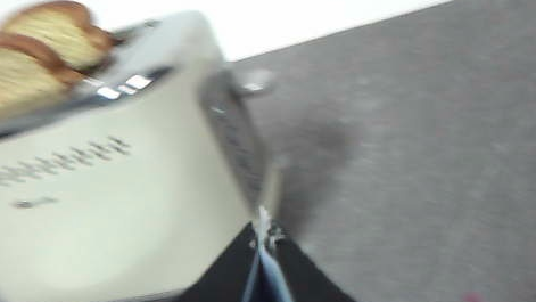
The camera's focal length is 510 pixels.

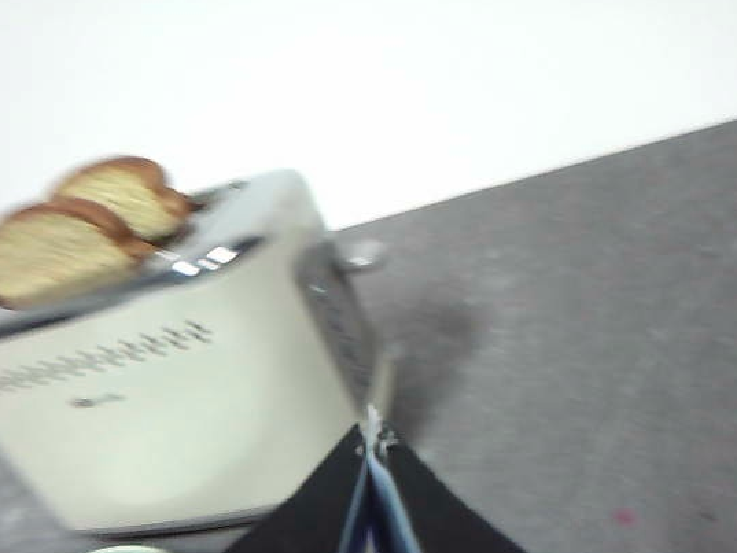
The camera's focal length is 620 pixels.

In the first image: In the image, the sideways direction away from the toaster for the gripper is right.
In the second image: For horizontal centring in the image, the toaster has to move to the right.
